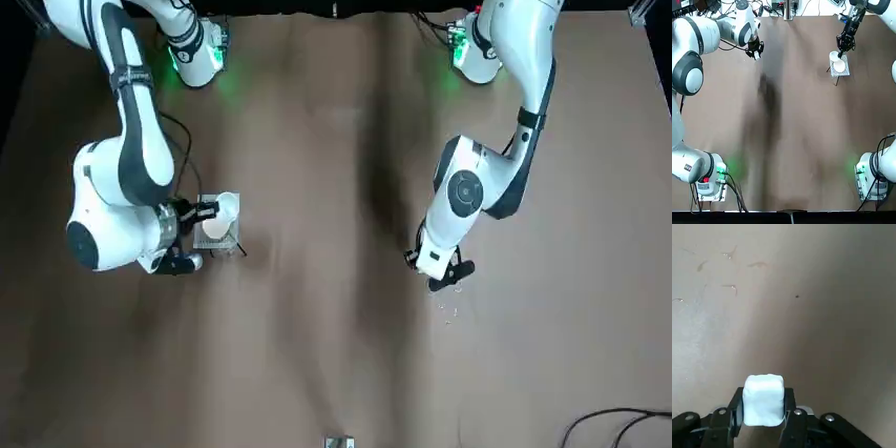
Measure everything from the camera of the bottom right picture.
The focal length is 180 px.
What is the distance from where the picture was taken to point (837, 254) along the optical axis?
0.231 metres

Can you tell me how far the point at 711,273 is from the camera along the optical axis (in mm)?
222

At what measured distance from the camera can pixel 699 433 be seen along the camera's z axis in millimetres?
93

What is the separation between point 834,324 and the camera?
9.48 inches

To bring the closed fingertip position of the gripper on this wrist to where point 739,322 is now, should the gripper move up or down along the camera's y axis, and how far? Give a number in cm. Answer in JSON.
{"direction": "up", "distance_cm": 7.1}

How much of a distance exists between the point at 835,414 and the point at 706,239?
234 millimetres

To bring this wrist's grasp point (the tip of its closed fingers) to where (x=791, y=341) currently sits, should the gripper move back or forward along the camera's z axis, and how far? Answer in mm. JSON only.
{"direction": "forward", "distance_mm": 85}

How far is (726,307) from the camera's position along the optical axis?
0.228m

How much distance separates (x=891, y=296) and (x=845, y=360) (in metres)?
0.103

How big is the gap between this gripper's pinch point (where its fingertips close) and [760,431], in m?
0.127

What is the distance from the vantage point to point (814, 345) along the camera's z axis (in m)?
0.242

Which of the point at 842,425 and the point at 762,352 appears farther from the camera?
the point at 762,352

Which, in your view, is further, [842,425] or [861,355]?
[861,355]

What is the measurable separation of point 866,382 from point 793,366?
10.4 cm

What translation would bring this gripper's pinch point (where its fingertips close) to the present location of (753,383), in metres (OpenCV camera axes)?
(-0.008, -0.017, -0.018)

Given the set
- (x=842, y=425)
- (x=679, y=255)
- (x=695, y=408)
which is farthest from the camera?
(x=695, y=408)

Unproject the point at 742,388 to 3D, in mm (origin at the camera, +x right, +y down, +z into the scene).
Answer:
(-34, 43, 146)

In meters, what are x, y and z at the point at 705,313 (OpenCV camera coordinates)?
(-0.100, -0.029, 0.227)

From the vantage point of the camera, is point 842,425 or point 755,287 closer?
point 842,425

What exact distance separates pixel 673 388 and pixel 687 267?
0.160 m

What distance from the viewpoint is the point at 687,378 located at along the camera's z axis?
234 millimetres

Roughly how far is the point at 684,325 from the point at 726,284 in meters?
0.075

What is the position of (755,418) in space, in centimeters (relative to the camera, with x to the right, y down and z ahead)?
(-2.2, 6.4, 13.6)

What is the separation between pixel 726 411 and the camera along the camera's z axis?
0.107 m

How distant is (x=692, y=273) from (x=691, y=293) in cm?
2.4

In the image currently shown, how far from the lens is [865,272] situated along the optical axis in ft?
0.775

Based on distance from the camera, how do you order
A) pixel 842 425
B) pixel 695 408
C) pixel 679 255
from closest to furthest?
pixel 842 425 → pixel 679 255 → pixel 695 408
